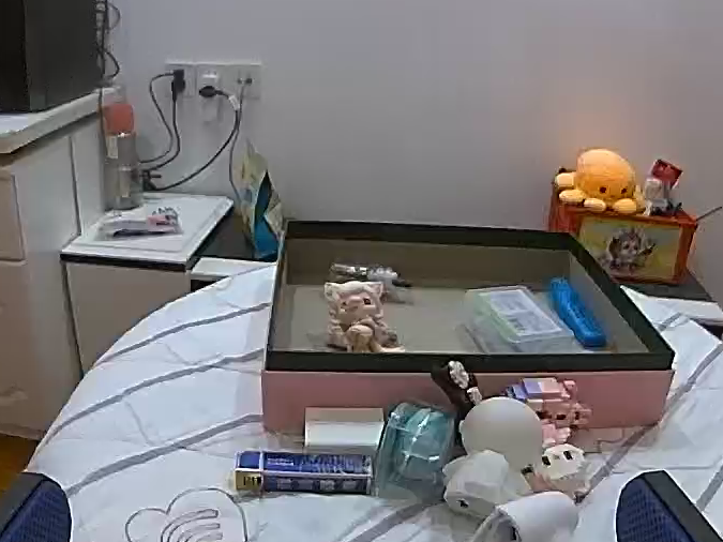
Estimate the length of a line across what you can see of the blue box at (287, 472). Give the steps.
Real span: about 8.0 cm
Opposite edges: (232, 474), (372, 471)
Apparent span = sqrt((372 - 232)^2 + (474 - 471)^2) = 140 px
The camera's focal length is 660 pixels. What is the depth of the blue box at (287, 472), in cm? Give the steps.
Depth = focal length * real span / apparent span = 660 * 8.0 / 140 = 37.7 cm
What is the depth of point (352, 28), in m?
1.465
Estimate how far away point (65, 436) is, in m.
0.396
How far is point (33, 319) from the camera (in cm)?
126.8
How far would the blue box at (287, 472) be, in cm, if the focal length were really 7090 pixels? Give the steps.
Depth = focal length * real span / apparent span = 7090 * 8.0 / 140 = 405.1 cm
